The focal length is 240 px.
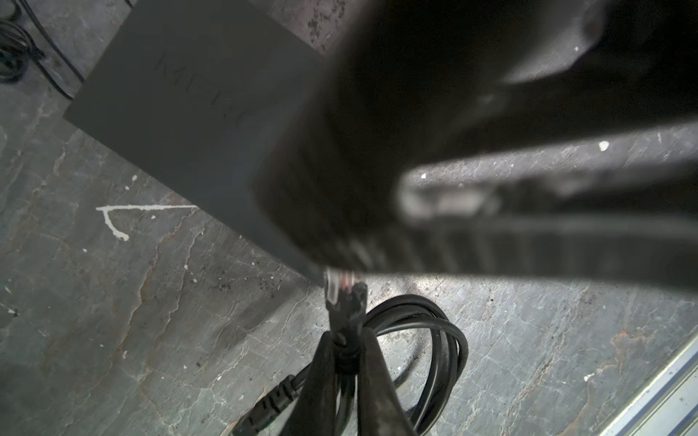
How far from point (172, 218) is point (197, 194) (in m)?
0.04

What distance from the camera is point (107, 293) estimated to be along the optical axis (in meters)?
0.15

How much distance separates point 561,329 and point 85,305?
31.9 cm

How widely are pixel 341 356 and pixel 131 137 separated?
0.477 ft

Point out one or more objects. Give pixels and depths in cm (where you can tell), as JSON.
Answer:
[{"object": "Ethernet plug", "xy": [338, 293]}, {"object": "switch", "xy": [181, 106], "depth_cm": 13.0}]

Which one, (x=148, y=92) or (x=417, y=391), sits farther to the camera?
(x=417, y=391)

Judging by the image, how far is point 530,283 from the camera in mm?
174

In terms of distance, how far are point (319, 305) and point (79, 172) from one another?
0.17m

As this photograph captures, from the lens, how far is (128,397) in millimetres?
154

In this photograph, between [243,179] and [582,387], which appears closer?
[243,179]

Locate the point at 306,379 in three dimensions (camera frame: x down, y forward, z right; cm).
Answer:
(4.7, 7.2, -1.2)

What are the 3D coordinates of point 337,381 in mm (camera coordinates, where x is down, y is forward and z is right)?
(54, 80, -3)

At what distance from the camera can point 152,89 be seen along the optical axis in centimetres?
12.9

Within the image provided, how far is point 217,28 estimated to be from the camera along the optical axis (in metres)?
0.13

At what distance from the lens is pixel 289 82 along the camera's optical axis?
0.440 feet

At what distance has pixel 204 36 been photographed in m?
0.13

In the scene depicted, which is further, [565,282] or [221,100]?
[565,282]

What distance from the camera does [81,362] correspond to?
15.2 cm
